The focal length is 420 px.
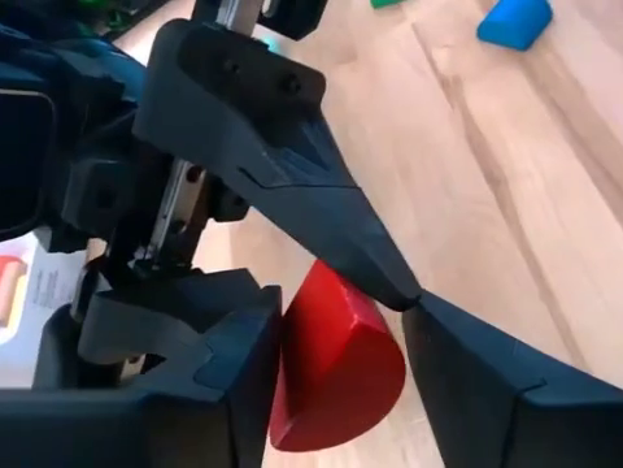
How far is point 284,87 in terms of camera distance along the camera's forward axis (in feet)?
0.394

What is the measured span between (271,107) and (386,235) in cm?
5.0

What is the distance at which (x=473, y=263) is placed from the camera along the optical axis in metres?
0.238

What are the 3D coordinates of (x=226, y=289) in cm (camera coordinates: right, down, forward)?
(-3.0, 1.9, 14.7)

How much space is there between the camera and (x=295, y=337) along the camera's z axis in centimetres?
9.5

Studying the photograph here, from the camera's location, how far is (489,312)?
222mm

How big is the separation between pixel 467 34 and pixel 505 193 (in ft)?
0.445

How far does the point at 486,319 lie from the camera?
0.222 meters

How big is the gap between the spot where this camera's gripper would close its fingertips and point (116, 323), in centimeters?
6.8

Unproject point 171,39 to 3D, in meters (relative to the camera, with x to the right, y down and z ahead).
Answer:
(-0.031, -0.044, 0.094)

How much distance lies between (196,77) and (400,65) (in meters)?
0.263

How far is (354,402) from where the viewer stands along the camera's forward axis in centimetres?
8.6

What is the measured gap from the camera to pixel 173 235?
143 mm

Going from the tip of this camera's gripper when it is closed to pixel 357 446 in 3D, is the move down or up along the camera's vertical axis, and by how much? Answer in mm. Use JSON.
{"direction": "down", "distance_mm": 94}

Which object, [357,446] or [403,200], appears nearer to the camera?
[357,446]

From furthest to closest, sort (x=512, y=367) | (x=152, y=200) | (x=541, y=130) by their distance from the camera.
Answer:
(x=541, y=130) → (x=152, y=200) → (x=512, y=367)

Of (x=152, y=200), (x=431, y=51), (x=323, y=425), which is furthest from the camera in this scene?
(x=431, y=51)

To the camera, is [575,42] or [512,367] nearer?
[512,367]

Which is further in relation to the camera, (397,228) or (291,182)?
(397,228)

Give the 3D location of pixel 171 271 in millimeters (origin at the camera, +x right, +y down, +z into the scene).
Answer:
(-49, 13, 147)

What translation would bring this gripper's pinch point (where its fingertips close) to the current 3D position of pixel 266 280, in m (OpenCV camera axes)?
(-0.040, 0.013, 0.191)

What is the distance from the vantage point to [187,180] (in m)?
0.135

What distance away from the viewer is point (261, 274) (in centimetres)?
30.5

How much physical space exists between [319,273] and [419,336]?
2.6 centimetres

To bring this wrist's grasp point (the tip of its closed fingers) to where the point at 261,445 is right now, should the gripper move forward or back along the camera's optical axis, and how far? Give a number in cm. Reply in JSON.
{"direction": "back", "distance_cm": 2.8}

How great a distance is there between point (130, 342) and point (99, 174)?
0.165 feet

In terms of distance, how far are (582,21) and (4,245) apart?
55.6 cm
